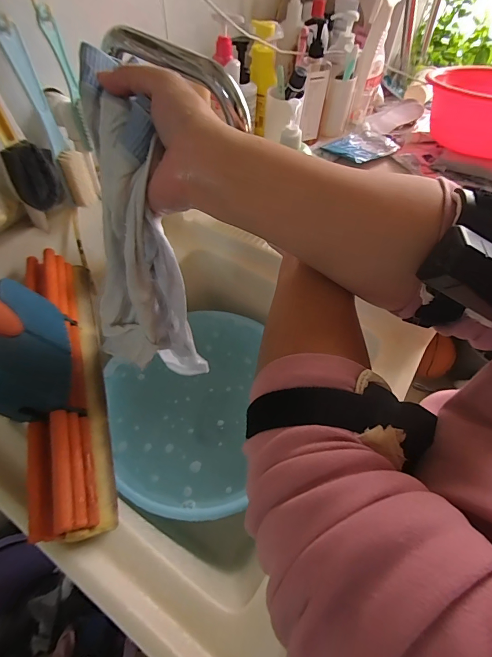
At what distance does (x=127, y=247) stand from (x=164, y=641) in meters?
0.355

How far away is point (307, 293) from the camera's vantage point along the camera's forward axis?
0.781 feet

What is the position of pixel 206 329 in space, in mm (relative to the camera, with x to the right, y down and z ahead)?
(-72, 2, 639)

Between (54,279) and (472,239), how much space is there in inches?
19.52

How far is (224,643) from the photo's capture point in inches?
12.90

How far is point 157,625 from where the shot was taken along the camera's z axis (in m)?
0.327

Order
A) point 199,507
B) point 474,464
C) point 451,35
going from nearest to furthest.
point 474,464, point 199,507, point 451,35

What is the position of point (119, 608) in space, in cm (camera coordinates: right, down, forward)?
(-11.9, 26.4, 32.8)

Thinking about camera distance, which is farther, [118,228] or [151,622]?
[151,622]

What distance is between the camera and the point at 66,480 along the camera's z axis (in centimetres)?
34.4

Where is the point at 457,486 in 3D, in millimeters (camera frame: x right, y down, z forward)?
(98, 74, 162)

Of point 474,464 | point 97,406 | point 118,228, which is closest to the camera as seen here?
point 474,464

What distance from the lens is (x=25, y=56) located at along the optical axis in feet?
1.298

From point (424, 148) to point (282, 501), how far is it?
0.841 m

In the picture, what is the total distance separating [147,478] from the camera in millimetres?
491

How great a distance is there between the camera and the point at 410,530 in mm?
126

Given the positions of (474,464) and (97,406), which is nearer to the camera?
(474,464)

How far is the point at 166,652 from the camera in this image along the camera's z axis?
0.315 m

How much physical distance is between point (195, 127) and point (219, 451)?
1.400 feet

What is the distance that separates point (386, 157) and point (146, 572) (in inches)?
31.59

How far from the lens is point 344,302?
0.243 meters

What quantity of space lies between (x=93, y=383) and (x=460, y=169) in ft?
2.484

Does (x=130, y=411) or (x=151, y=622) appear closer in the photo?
(x=151, y=622)
